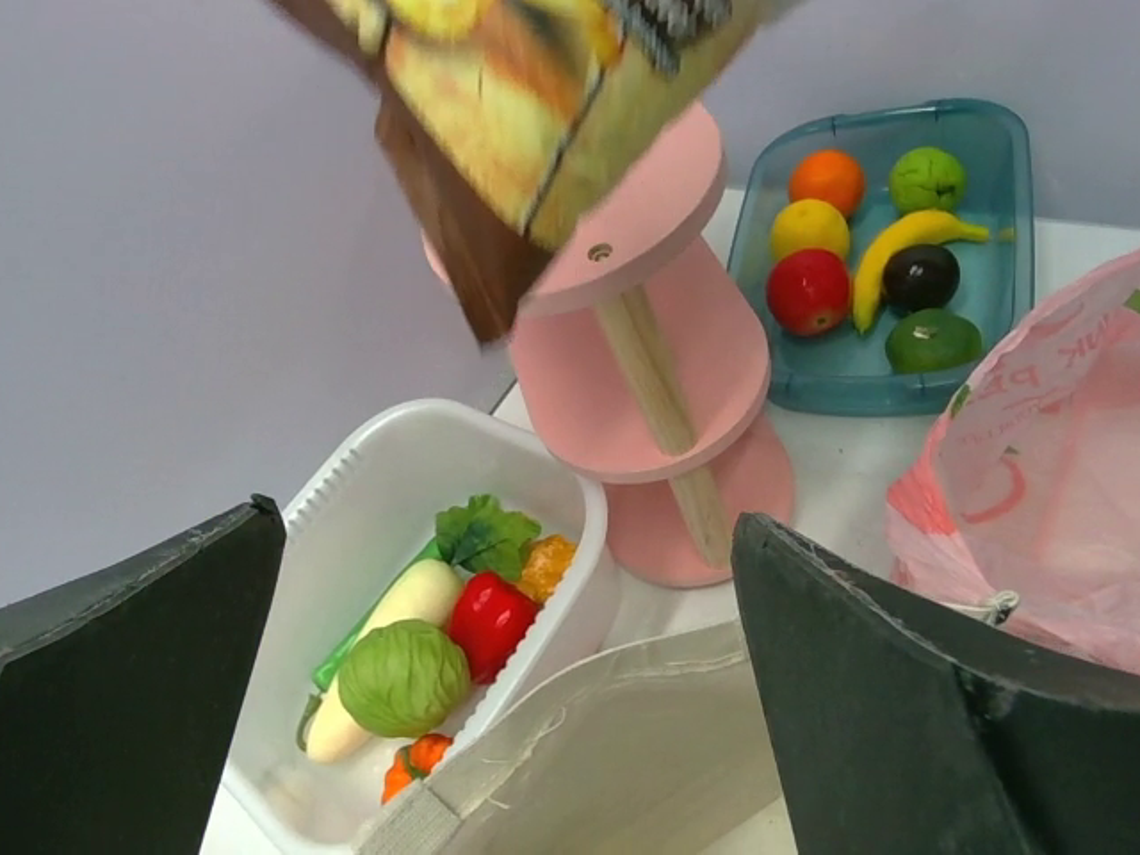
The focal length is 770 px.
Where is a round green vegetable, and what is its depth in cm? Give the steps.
Pixel: (401, 679)
Edges: (354, 720), (449, 640)
Apparent span = √((449 - 354)² + (720 - 640)²) = 124 px
True span ≈ 9.3 cm
Depth = focal length · true span / apparent span = 770 · 9.3 / 124 = 57.8 cm
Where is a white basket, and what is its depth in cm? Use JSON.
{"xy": [364, 481], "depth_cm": 71.8}
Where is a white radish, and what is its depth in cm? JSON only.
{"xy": [417, 597], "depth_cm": 67.8}
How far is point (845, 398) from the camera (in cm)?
64.9
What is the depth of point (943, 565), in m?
0.366
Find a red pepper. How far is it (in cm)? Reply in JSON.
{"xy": [490, 615], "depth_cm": 63.7}
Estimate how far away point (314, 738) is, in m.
0.662
